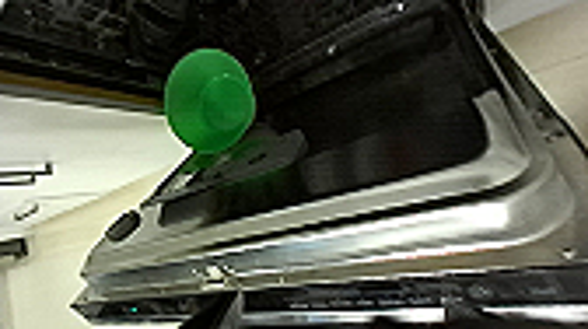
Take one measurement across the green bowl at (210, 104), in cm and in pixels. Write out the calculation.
True size: about 15.0 cm
Endpoints: (210, 50), (210, 152)
Apparent size = 152 - 50 = 102 px
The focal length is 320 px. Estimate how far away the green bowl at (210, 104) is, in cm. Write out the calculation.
Depth = focal length * true size / apparent size = 320 * 15.0 / 102 = 47.1 cm
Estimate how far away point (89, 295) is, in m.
0.41
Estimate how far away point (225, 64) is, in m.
0.47
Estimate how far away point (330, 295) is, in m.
0.24
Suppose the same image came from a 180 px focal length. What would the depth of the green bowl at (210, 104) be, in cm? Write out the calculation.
Depth = focal length * true size / apparent size = 180 * 15.0 / 102 = 26.5 cm
